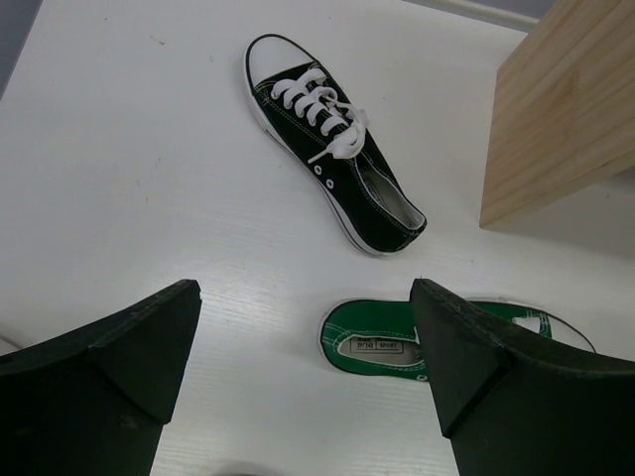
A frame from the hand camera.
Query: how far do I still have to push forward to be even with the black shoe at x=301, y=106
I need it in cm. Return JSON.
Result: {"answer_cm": 22}
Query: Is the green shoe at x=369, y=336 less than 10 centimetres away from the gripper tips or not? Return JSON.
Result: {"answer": false}
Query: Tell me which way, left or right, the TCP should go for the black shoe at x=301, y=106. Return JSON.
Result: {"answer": "left"}
